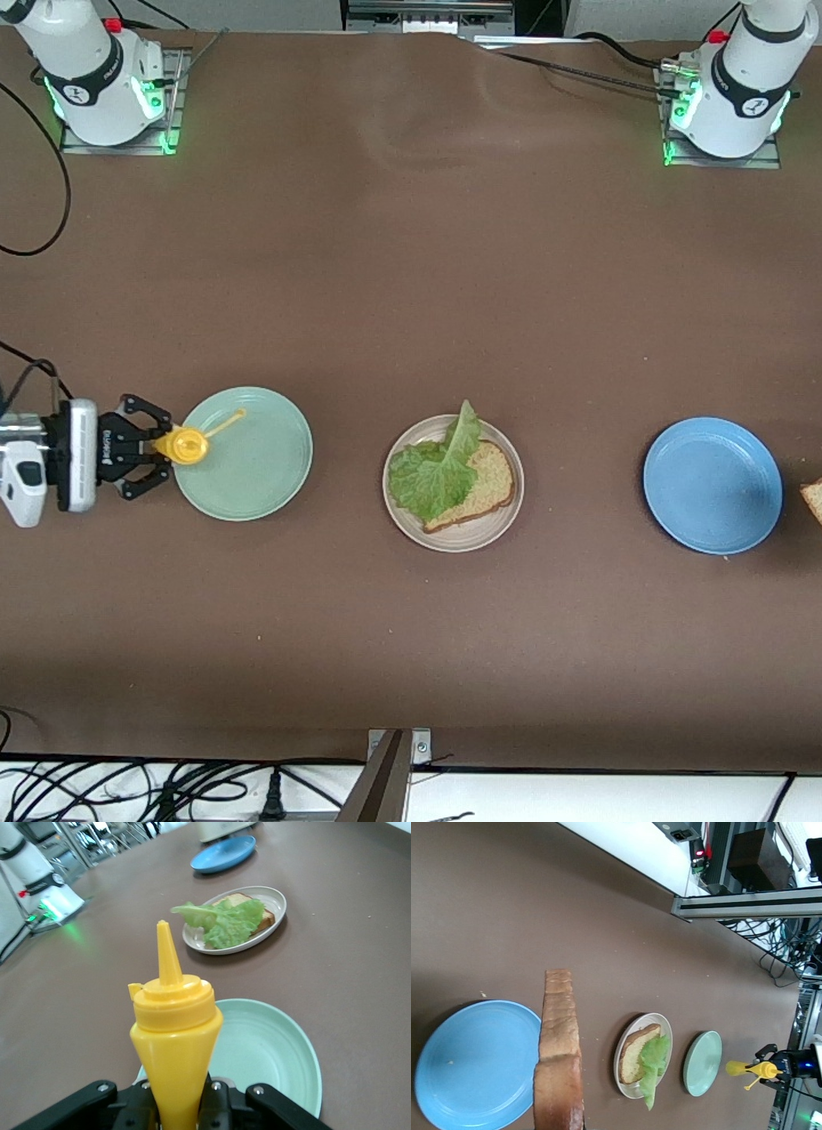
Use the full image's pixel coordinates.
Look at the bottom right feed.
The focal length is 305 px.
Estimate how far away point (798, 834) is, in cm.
100.1
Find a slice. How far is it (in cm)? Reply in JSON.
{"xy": [560, 1062], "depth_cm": 12.7}
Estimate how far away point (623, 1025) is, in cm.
63.8
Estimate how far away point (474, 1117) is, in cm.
43.7
